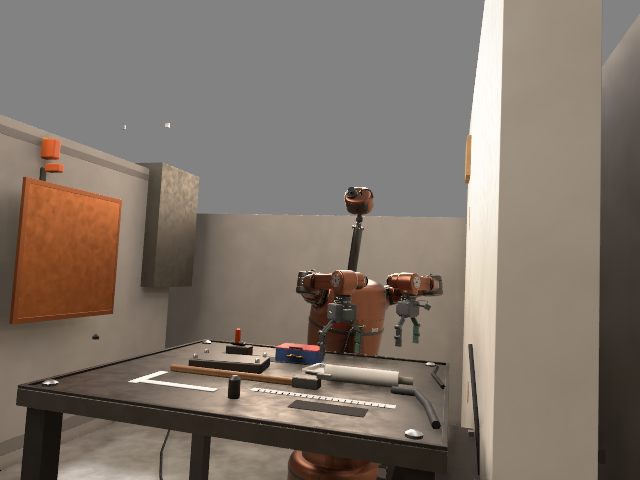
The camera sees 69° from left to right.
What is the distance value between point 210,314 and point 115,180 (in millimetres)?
1622

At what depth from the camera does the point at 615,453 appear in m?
2.03

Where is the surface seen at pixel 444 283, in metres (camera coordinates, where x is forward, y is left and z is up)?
(3.926, -1.041, -0.364)

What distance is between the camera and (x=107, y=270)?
3.15m

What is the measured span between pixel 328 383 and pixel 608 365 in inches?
54.73

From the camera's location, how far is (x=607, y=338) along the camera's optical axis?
2.18 m

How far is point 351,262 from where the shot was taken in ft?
8.33

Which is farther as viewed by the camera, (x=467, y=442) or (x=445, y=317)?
(x=445, y=317)

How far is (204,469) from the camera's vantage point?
91.03 inches

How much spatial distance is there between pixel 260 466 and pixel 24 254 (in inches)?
71.32

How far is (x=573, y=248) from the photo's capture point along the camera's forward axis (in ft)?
3.55

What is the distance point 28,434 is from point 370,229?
310.6 cm

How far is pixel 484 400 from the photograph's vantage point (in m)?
1.37

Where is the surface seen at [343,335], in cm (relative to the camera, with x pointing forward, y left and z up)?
(238.0, -11.9, -48.4)

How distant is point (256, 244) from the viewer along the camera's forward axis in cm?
441.2

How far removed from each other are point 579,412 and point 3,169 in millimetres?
2873

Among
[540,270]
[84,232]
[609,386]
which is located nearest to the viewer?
[540,270]

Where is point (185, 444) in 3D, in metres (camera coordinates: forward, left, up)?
(3.123, 0.894, -1.360)

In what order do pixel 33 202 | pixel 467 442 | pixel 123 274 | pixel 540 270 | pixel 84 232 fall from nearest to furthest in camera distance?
pixel 540 270
pixel 467 442
pixel 33 202
pixel 84 232
pixel 123 274

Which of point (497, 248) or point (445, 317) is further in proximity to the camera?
point (445, 317)

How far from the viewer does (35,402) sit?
1.37 m

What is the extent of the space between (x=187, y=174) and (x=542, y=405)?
360.4cm

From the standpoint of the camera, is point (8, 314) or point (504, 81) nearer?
point (504, 81)
